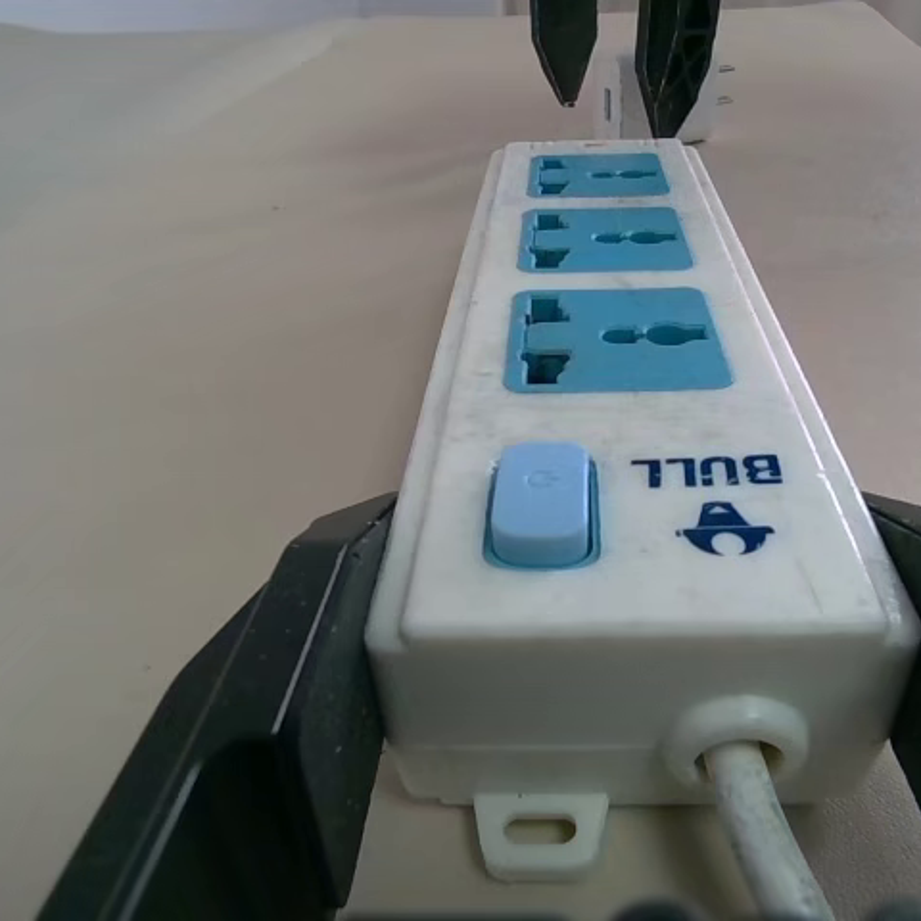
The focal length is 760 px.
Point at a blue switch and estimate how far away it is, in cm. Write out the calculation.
Location: (540, 526)
Opposite edges: (492, 504), (591, 504)
Size in pixels = 591 − 492 = 99 px
Real size ≈ 1.1 cm
Distance from the camera = focal length × real size / size in pixels = 760 × 1.1 / 99 = 8.4 cm
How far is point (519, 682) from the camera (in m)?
0.077
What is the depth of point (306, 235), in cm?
25.5
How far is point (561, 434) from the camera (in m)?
0.099
